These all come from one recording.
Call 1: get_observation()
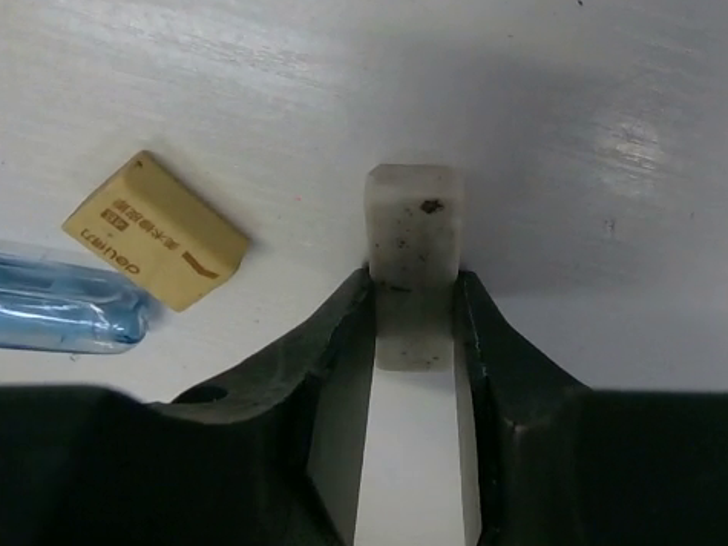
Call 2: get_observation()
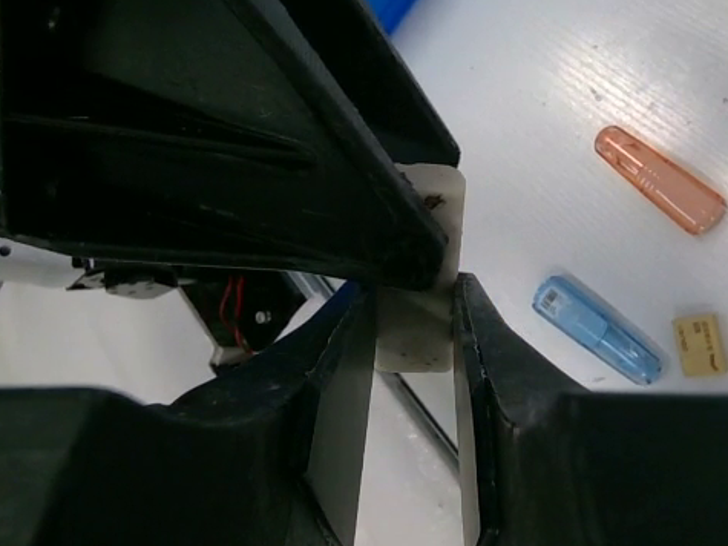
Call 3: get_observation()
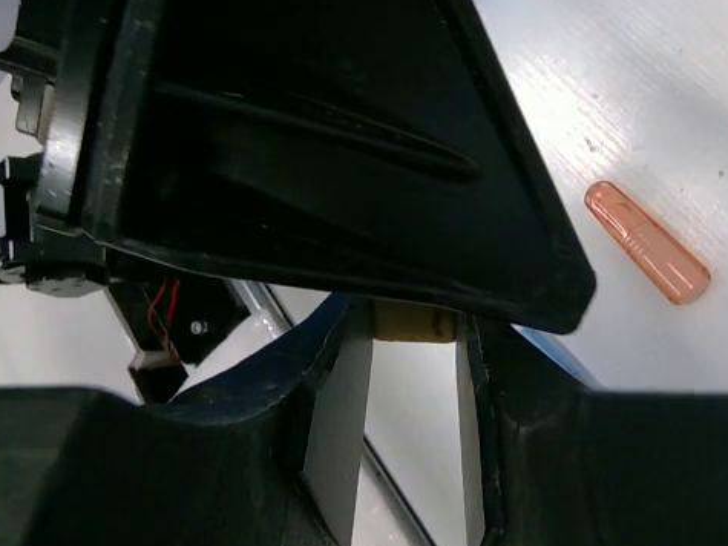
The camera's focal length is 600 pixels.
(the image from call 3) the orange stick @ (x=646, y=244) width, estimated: 2.6 cm.
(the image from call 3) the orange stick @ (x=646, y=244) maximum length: 8.7 cm.
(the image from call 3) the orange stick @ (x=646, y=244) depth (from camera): 34.0 cm.
